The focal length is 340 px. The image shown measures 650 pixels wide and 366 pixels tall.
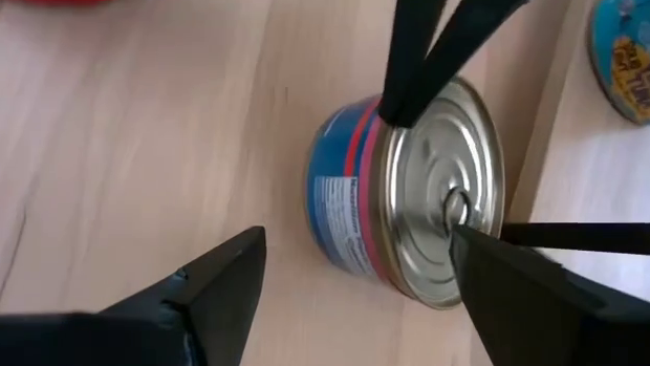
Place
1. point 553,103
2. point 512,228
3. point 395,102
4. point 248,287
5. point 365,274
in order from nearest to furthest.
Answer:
point 248,287
point 395,102
point 365,274
point 512,228
point 553,103

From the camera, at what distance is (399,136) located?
0.117 meters

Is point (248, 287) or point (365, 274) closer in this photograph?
point (248, 287)

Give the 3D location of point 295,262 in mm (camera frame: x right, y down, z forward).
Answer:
(-15, 39, 168)

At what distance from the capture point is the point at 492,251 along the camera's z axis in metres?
0.085

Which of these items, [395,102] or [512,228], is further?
[512,228]

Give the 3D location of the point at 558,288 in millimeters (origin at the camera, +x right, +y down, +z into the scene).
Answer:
(45, 21, 66)

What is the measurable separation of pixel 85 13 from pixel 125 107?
0.045 meters

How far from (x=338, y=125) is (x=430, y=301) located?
0.258 ft

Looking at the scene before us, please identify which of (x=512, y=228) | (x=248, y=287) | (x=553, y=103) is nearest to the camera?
(x=248, y=287)

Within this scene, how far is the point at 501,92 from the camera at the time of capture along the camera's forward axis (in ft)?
0.782

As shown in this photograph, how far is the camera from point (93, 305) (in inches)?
5.34

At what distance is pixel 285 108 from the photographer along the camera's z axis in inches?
7.01

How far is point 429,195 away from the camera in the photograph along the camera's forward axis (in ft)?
0.423

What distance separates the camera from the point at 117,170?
0.146 meters

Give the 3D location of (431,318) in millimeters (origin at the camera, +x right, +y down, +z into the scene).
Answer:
(60, 77, 192)

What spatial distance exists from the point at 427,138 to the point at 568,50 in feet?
0.486

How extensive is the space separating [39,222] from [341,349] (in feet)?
0.472

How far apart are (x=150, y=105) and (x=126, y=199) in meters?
0.044

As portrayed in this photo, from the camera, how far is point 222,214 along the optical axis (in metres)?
0.159

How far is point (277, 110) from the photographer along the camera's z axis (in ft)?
0.578

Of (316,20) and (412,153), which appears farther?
(316,20)

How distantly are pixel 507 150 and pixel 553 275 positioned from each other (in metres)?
0.183
